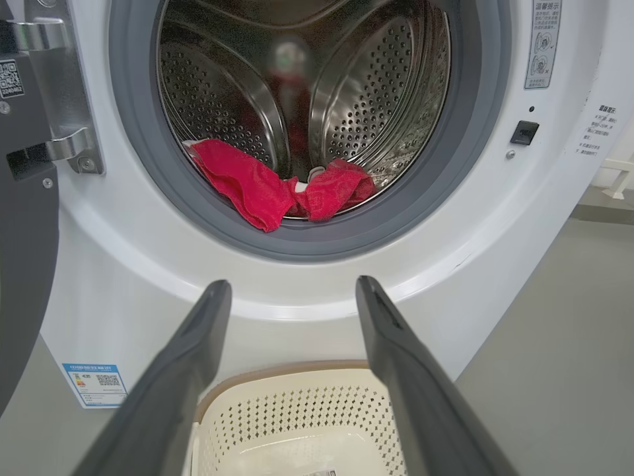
Q: In the actual world, the clothes at x=269, y=189 is how far from the basket at x=289, y=410?
A: roughly 0.299 m
Q: Which of these two is further from the camera: the basket at x=289, y=410, the clothes at x=269, y=189?
A: The farther one is the basket.
Q: Report the depth value at pixel x=513, y=108.
A: Depth: 0.287 m.
Q: Which one is more in the foreground, pixel x=6, y=112 or pixel x=324, y=102?
A: Pixel x=6, y=112 is nearer the lens.
Q: Please report the distance between the lens and pixel x=621, y=451.
A: Somewhere near 0.507 m.
Q: Please report the distance between the lens and pixel x=581, y=293.
A: I'd estimate 0.840 m.
